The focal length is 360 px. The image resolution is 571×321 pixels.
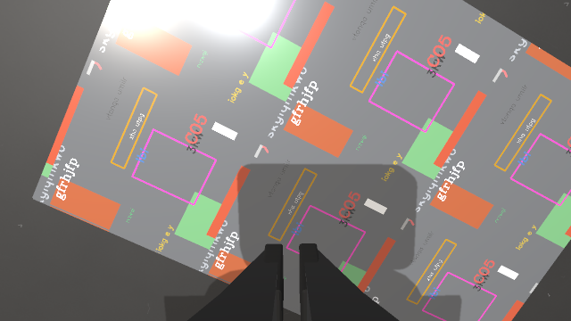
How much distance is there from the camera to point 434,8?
14.5 cm

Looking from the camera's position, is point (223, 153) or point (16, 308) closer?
point (223, 153)

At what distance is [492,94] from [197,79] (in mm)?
125

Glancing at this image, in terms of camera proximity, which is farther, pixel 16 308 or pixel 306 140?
pixel 16 308

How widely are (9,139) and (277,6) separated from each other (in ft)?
0.43

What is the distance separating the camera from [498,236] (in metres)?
0.17

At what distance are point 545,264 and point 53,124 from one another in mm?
238

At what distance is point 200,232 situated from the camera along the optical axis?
16.2 cm

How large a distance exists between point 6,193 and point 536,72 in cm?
24.1

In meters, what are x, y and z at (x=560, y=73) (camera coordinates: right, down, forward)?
(0.117, -0.037, 0.153)

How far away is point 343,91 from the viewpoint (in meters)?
0.15

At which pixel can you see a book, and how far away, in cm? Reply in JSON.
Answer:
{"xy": [326, 146], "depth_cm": 15.6}

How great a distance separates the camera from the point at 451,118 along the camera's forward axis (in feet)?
0.51

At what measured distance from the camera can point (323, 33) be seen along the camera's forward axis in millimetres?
145

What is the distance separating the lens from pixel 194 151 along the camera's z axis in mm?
154

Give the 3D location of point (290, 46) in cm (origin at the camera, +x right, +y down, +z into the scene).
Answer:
(0.2, -4.6, 14.6)

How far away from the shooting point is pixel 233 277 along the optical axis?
16.8 cm
